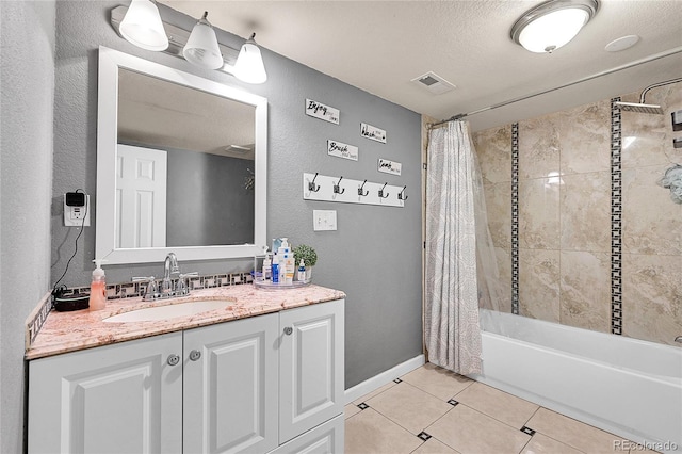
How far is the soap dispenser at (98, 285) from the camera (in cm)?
117.5
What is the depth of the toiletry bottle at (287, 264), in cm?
162.3
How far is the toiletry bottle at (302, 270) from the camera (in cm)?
169.5
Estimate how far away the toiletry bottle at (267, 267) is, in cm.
164.6
